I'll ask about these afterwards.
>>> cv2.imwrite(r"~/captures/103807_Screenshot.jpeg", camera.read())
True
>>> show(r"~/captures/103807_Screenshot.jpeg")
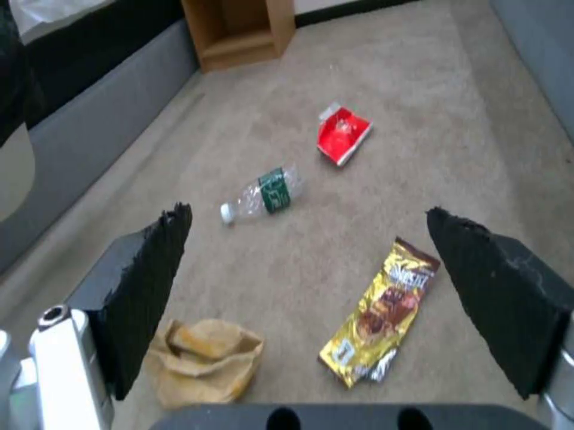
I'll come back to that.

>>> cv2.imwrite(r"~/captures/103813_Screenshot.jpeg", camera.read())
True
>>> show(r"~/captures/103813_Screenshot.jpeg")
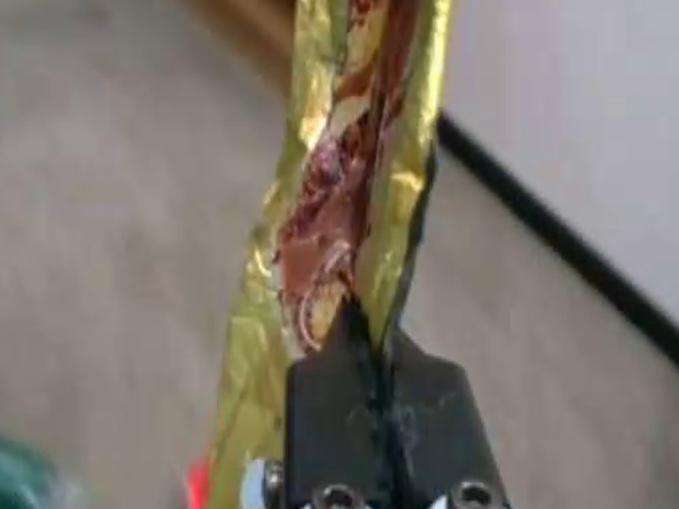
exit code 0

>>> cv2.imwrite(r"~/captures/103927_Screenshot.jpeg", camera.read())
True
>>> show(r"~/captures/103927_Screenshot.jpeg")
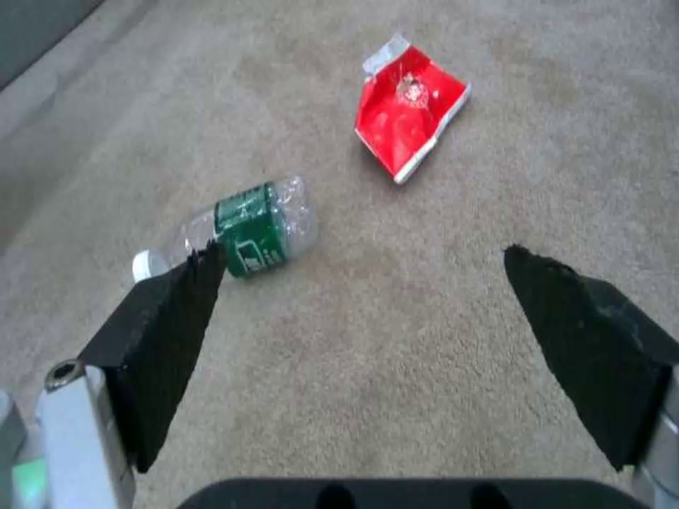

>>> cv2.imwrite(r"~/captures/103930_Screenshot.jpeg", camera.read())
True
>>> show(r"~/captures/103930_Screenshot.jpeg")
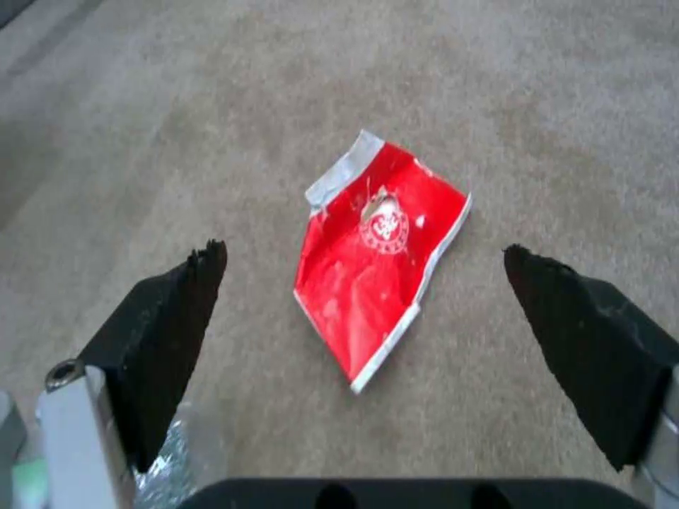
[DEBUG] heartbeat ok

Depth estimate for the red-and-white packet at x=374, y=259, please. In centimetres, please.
25.1
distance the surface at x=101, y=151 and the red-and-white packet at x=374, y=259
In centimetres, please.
38.4
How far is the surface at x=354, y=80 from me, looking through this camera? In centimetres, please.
43.1
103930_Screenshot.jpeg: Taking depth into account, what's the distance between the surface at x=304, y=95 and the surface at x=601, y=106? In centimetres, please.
32.3
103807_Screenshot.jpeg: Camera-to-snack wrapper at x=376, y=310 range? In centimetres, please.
43.0
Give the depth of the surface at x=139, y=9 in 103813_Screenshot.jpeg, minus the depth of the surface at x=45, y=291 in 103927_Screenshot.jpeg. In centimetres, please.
76.1
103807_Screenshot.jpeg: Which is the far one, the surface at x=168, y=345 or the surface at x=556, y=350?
surface at x=168, y=345
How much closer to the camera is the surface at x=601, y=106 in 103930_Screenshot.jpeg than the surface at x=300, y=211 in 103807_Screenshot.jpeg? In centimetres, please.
27.4
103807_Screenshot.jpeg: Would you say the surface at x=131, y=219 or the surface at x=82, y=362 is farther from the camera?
surface at x=131, y=219
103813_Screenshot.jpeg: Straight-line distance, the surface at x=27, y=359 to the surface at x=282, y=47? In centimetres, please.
70.3
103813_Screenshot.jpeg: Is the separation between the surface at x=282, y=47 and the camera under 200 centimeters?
yes
